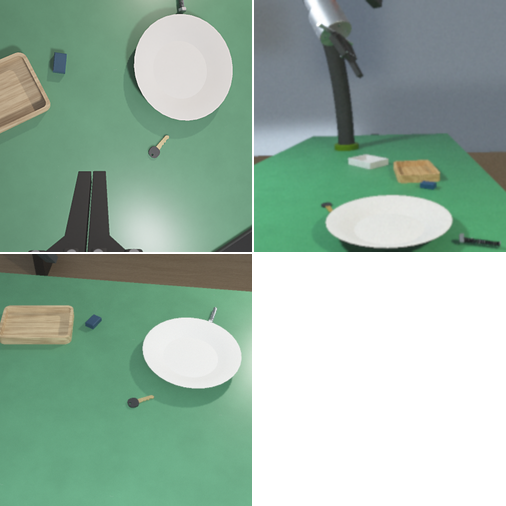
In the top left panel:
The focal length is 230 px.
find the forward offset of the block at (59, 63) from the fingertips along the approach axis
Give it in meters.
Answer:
0.256 m.
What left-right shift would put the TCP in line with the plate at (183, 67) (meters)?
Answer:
Right 0.145 m.
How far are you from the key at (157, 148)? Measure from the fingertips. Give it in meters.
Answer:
0.272 m.
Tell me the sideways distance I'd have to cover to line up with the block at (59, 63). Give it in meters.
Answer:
Left 0.066 m.
